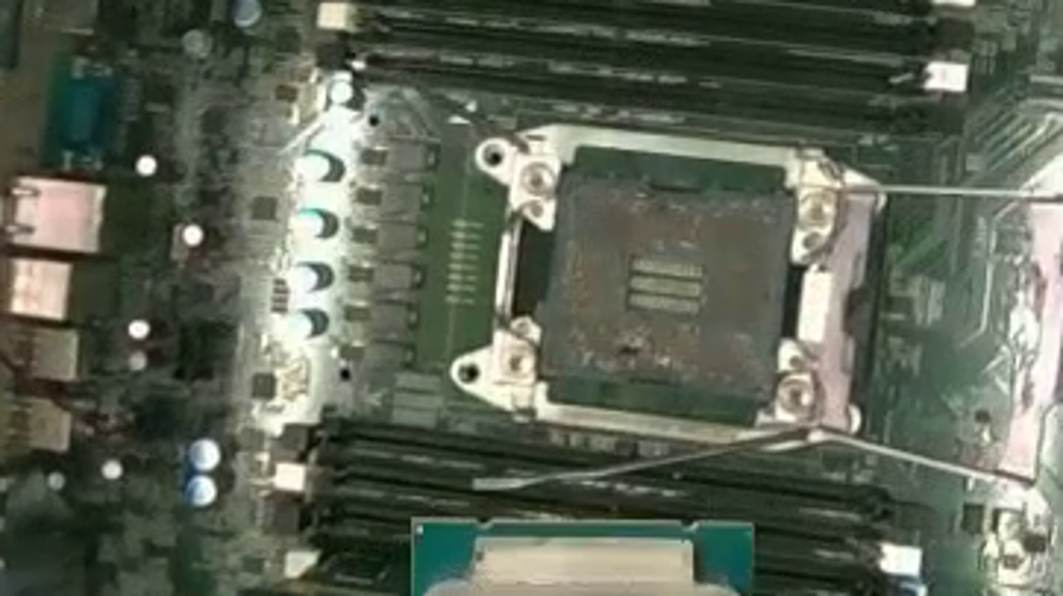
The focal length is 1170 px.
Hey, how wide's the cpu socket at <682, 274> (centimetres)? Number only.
8.8
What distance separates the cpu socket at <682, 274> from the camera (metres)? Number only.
0.293
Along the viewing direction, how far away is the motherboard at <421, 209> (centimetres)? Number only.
30.1
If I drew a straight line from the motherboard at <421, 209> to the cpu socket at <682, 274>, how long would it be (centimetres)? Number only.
6.9
